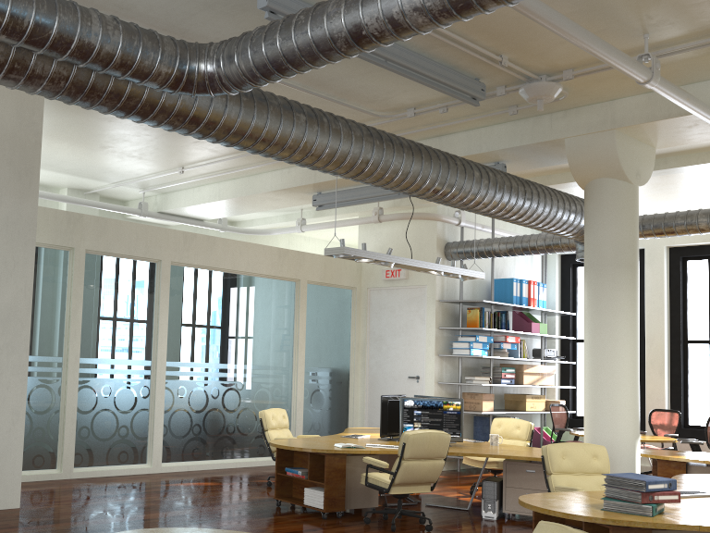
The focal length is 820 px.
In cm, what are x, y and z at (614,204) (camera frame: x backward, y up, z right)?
(-932, 63, 264)

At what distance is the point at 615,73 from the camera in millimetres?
8344

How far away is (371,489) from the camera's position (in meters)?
9.29

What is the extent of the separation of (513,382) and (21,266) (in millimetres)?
9125

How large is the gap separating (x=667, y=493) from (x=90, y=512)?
5275mm

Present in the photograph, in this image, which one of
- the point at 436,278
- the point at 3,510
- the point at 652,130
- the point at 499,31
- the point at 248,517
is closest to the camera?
the point at 499,31

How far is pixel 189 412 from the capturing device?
1184 cm

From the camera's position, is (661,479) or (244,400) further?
(244,400)

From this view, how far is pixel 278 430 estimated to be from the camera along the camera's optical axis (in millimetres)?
10864

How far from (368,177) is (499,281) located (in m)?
7.84

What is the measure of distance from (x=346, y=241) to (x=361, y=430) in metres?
7.79

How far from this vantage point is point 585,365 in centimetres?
935

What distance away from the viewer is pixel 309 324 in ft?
45.9

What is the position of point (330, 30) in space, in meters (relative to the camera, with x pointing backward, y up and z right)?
(-4.68, 1.32, -0.14)

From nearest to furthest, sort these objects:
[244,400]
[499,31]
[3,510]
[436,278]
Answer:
1. [499,31]
2. [3,510]
3. [244,400]
4. [436,278]

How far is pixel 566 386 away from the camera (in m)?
16.1

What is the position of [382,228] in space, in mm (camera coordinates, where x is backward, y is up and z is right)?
(-14876, 672, 447)

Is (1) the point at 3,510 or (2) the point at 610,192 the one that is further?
(2) the point at 610,192

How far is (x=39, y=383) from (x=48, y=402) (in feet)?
0.95

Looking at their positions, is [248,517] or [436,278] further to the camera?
[436,278]

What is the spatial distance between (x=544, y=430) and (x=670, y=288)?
3.30 m

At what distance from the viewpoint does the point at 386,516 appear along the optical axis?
29.5ft

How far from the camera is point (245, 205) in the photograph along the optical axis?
43.4 feet
